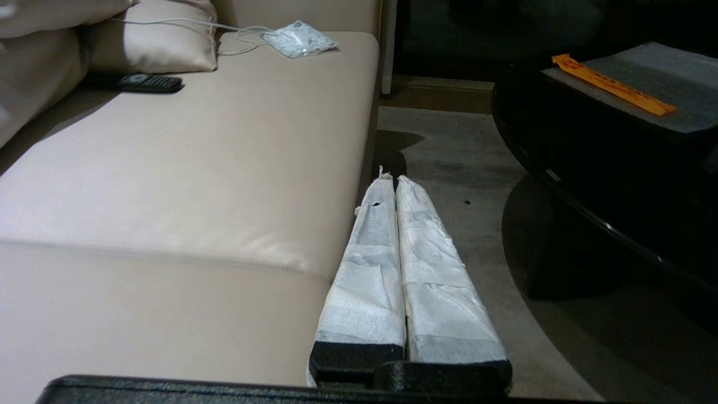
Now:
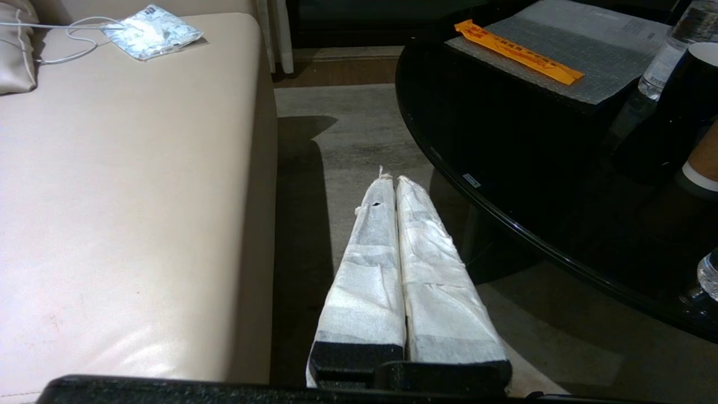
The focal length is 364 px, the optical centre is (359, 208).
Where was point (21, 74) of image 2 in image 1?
[209, 59]
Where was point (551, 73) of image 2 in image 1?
[642, 104]
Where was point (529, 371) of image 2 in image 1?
[586, 388]
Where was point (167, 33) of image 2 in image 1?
[310, 41]
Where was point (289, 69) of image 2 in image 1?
[387, 90]
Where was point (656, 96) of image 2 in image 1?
out of view
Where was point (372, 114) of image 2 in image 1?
[457, 137]
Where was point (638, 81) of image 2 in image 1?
out of view
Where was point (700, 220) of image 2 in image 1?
out of view
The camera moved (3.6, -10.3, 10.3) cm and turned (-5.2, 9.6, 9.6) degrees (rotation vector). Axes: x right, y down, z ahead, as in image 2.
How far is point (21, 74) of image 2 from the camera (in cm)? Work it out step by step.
In image 1: (209, 59)
Lens distortion: small
With the camera's turn undone = (209, 59) rotated by (5.2, -9.6, -9.6) degrees = (93, 39)
Shift in x = 93 - 21 = 72 px
Pixels from centre = 93 - 359 = -266 px
Depth = (focal length × move right - pixels from centre × move ahead) / shift = (364 × 3.6 - (-266) × 10.3) / 72 = (1310.4 - (-2739.8)) / 72 = 4050.2 / 72 = 56.3 cm
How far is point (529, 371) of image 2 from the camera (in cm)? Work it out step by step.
In image 1: (586, 388)
Lens distortion: small
With the camera's turn undone = (586, 388) rotated by (5.2, -9.6, -9.6) degrees = (523, 305)
Shift in y = 305 - 371 = -66 px
Pixels from centre = 305 - 208 = 97 px
Depth = (focal length × move down - pixels from centre × move ahead) / shift = (364 × (-10.3) - 97 × 10.3) / (-66) = (-3749.2 - 999.1) / (-66) = -4748.3 / (-66) = 71.9 cm
